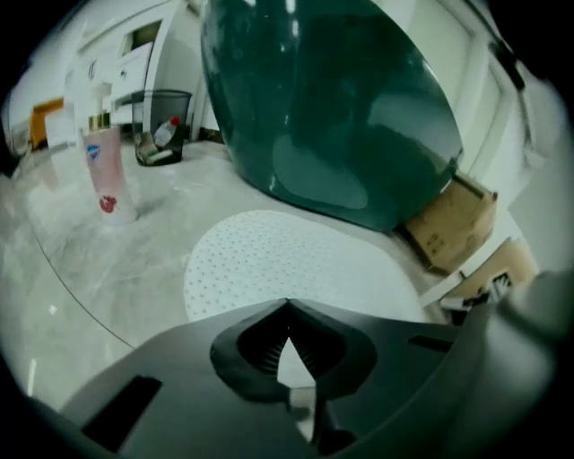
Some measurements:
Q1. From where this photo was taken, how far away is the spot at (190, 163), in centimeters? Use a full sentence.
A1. The camera sees the spot at (190, 163) at a depth of 46.4 centimetres.

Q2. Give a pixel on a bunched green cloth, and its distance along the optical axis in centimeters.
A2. I can't spot any bunched green cloth.

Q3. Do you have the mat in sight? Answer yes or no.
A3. yes

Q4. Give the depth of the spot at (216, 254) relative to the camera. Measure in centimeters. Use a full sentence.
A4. In this image, the depth of the spot at (216, 254) is roughly 24.8 centimetres.

